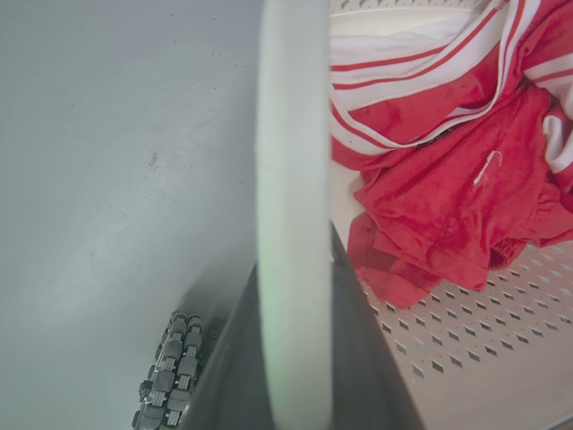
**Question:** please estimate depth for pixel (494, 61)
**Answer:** I'd estimate 19.0 cm.

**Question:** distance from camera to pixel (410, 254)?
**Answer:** Roughly 21.7 cm.

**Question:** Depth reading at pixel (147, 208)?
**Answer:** Approximately 42.5 cm.

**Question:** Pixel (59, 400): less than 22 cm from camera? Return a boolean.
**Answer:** false

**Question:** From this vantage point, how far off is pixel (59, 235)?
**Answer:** Its depth is about 42.0 cm.

